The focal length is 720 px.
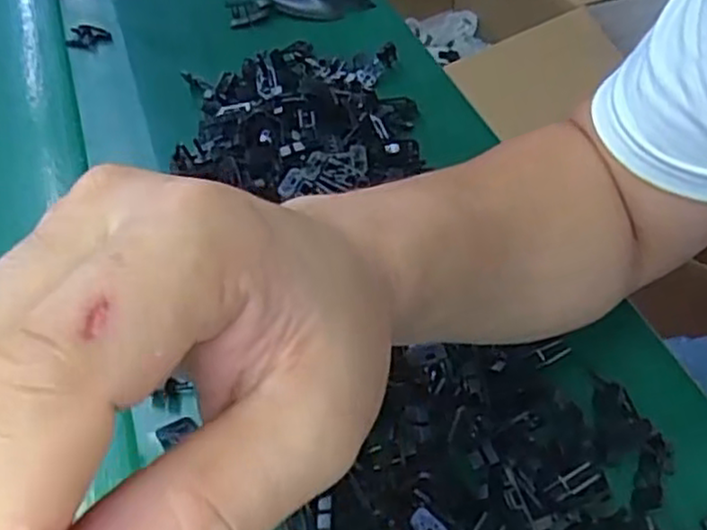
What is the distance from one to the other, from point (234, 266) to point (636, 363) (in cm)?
32.5

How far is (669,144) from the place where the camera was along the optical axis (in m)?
0.33

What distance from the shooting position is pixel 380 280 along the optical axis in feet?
0.67

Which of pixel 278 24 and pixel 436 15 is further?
pixel 436 15

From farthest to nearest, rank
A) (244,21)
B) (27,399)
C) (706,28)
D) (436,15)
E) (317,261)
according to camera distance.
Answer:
1. (436,15)
2. (244,21)
3. (706,28)
4. (317,261)
5. (27,399)

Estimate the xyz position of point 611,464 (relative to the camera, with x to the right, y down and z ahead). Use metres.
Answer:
(0.130, 0.100, 0.374)

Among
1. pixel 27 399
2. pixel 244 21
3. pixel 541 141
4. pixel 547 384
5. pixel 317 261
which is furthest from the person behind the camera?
pixel 244 21

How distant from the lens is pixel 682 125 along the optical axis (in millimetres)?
318

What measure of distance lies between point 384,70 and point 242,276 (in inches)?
18.56

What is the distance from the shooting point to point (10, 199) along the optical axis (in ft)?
1.64

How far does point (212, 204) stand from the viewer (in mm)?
143

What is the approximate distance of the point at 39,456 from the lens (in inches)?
4.31

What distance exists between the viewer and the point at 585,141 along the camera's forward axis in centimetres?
36.5

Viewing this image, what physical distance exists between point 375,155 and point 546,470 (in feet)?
0.75

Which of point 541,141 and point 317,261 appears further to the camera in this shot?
point 541,141

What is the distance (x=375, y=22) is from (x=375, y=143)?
0.19 meters

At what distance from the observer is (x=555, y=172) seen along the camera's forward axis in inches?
13.46

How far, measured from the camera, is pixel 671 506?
36.2 centimetres

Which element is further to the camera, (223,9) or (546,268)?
(223,9)

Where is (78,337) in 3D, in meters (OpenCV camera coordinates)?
(-0.044, 0.011, 0.115)

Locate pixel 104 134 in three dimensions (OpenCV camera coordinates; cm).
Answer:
(-19.7, -10.4, 55.6)

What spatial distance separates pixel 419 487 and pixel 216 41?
1.446ft

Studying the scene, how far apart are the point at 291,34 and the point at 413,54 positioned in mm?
114
